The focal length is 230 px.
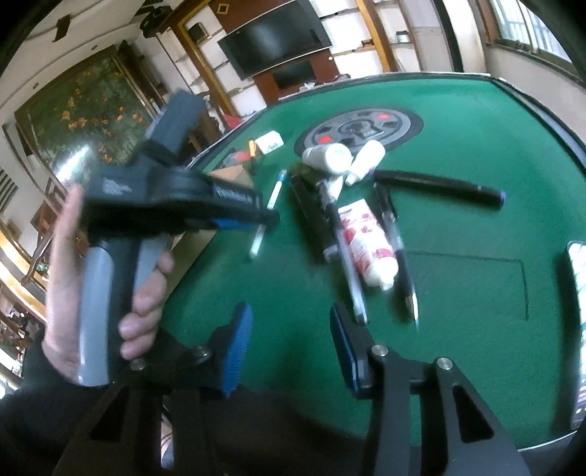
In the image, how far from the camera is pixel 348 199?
222 millimetres

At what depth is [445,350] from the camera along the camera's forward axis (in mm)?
101

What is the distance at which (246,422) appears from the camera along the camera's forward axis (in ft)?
0.387

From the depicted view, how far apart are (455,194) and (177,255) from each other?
291 millimetres

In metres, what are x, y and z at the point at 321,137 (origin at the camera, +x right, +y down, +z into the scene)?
(0.051, -0.187, 0.352)

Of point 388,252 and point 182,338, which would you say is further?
point 182,338

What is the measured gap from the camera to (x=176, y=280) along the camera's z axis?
0.237m

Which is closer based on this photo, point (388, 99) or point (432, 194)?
point (432, 194)

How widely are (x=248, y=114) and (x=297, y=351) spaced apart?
3.155 m

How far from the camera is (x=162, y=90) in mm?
2341

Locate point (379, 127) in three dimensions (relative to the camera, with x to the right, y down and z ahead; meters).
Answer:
(0.140, -0.189, 0.301)

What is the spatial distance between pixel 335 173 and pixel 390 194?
0.205 feet

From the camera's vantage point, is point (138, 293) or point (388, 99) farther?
point (388, 99)

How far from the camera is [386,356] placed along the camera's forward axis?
7.3 cm

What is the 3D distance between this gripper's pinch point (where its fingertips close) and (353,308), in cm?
4.3

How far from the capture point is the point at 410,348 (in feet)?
0.371

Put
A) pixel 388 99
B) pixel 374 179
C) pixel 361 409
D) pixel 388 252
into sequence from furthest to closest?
pixel 388 99, pixel 374 179, pixel 388 252, pixel 361 409

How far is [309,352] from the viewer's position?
13.9cm

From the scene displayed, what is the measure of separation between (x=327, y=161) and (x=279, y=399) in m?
0.215

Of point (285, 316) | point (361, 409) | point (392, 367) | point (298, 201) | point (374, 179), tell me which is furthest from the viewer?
point (298, 201)

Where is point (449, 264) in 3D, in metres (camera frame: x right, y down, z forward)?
(0.113, 0.012, 0.133)

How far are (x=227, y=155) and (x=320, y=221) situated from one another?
37.3cm

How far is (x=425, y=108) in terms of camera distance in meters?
0.299

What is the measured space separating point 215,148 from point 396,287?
0.629 meters

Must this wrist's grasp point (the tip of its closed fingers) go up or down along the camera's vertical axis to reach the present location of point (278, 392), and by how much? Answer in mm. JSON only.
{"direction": "down", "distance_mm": 60}

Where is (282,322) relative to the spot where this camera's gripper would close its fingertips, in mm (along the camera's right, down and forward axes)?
(-8, 19, 34)

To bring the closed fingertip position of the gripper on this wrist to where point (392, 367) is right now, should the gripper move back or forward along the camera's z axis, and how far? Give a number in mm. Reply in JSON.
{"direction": "back", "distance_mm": 64}
